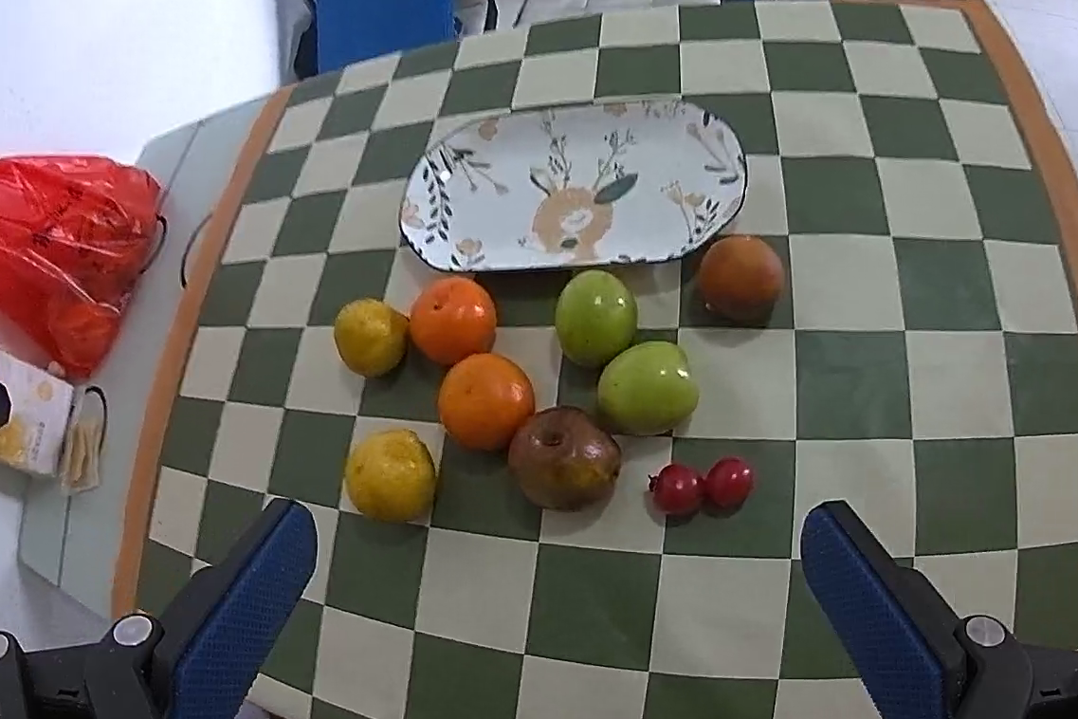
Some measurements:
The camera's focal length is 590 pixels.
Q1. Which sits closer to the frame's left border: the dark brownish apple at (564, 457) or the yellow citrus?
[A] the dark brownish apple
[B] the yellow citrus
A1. [B] the yellow citrus

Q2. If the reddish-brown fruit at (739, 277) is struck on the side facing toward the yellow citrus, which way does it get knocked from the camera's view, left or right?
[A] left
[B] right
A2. [B] right

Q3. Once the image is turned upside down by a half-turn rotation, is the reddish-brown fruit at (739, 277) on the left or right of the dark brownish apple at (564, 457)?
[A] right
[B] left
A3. [B] left

